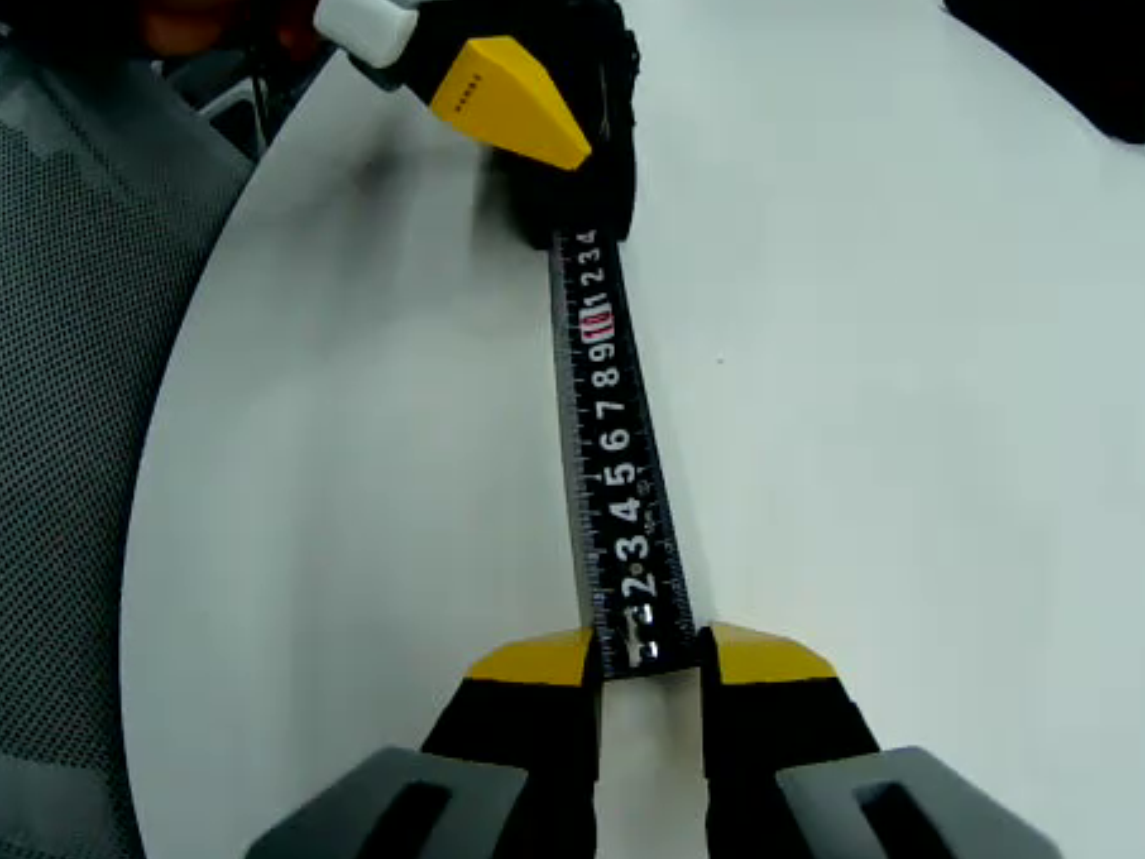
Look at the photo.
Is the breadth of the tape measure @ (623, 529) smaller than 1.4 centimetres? No
